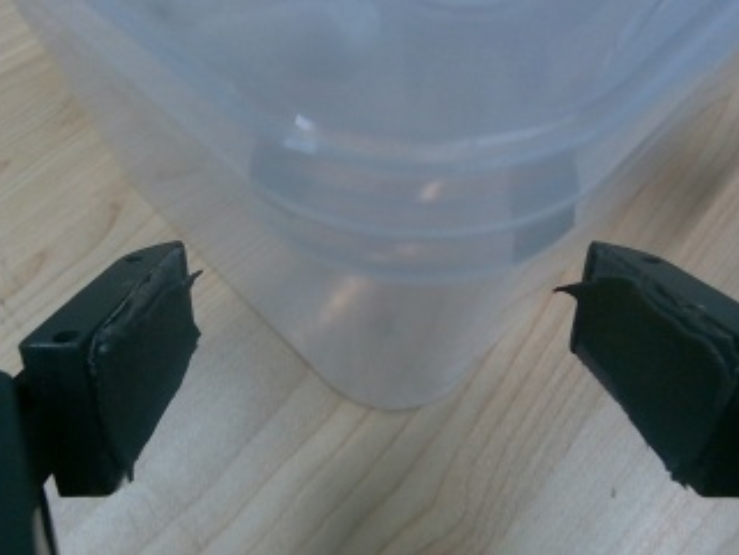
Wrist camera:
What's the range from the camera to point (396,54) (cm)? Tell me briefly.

The distance between the lens and point (396,54) is 24.1cm.

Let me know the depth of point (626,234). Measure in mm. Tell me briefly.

The distance from the camera to point (626,234) is 189mm.

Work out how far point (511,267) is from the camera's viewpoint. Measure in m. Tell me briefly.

The distance from the camera to point (511,267) is 0.177m.

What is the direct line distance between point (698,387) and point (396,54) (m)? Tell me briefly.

The direct distance between point (698,387) and point (396,54) works out to 0.210m.

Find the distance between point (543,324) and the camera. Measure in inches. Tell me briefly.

The estimated depth of point (543,324) from the camera is 6.7in.

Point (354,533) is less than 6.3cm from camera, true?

no

